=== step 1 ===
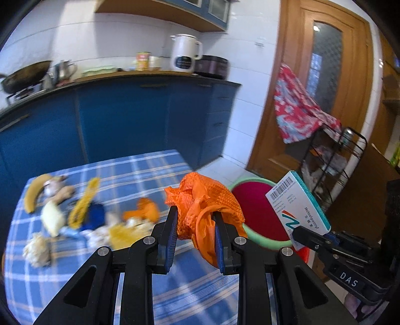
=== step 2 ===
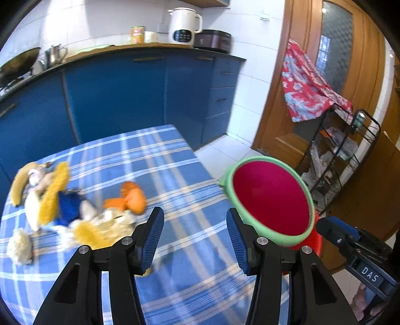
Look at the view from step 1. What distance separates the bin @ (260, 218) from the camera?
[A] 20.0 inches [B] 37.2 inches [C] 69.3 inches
[A]
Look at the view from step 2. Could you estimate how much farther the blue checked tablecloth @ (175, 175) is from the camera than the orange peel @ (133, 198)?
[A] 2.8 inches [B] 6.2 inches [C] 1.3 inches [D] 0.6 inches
[A]
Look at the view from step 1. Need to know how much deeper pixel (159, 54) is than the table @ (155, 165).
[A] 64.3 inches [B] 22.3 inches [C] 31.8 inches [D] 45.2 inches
[B]
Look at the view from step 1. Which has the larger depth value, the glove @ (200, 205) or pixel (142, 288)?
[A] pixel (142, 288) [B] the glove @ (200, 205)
[B]
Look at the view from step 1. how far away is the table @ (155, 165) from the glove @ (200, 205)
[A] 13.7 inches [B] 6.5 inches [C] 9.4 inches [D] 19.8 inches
[A]
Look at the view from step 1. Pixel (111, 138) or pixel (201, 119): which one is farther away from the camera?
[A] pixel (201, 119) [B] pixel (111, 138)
[A]
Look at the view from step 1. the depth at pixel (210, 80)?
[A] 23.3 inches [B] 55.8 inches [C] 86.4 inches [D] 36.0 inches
[D]
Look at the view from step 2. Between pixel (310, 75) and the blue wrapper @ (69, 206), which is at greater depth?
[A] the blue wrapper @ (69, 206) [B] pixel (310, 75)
[B]
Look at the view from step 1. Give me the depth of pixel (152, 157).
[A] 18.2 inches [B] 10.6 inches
[A]
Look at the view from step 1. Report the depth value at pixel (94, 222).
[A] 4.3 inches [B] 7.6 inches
[B]
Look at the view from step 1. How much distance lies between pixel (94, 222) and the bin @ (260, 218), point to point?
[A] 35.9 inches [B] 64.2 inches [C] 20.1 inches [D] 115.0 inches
[C]
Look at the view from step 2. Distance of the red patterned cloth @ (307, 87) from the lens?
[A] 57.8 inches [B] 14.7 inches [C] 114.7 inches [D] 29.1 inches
[D]
